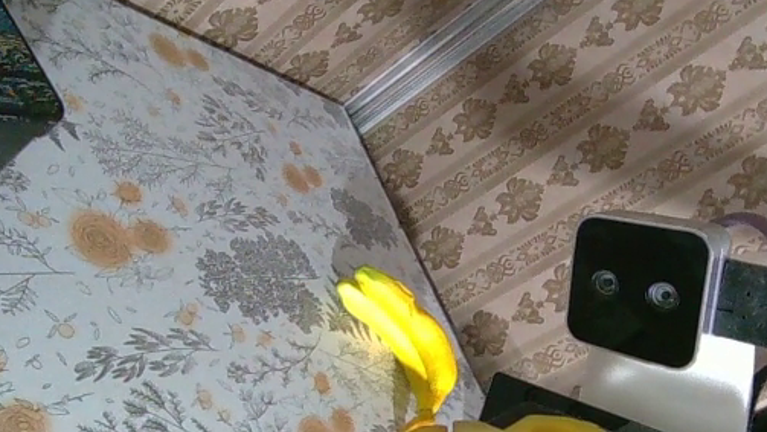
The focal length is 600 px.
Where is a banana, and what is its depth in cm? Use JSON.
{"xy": [377, 298], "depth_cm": 60.2}
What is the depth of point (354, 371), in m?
0.571
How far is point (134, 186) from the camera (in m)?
0.457
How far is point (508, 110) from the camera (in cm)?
86.3
